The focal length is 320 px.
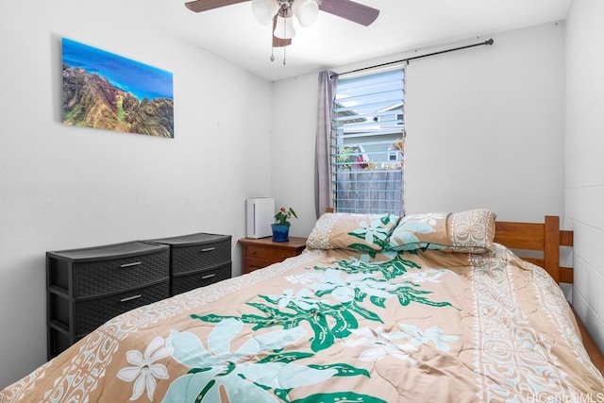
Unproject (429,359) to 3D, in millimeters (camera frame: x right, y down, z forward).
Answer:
(386, 476, 954)

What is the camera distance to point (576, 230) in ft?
6.47

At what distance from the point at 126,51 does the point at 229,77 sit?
3.36 ft

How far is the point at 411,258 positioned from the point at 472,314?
2.74 feet

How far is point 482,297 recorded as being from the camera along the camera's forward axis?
1.55 m

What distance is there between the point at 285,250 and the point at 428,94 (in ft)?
6.22

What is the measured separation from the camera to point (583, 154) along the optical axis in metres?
1.75

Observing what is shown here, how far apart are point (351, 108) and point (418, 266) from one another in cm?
179

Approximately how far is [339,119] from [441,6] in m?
1.33

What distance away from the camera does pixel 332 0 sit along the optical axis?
5.38 ft

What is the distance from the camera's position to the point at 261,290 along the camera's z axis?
1.62 metres

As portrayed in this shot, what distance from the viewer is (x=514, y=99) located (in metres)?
2.46

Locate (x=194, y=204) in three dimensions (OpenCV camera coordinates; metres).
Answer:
(-0.95, 0.03, 2.80)

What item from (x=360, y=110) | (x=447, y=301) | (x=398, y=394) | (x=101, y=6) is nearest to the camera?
(x=398, y=394)

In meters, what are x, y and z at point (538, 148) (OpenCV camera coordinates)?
(1.79, -0.40, 2.39)

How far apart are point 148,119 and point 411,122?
7.27 feet

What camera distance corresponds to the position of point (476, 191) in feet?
8.55

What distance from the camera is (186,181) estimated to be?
272 centimetres

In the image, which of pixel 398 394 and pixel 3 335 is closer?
pixel 398 394

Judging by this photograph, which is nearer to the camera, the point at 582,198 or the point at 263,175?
the point at 582,198

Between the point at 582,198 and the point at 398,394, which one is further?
the point at 582,198

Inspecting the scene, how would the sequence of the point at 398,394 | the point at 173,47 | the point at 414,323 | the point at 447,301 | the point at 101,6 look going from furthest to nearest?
1. the point at 173,47
2. the point at 101,6
3. the point at 447,301
4. the point at 414,323
5. the point at 398,394

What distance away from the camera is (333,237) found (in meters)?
2.46
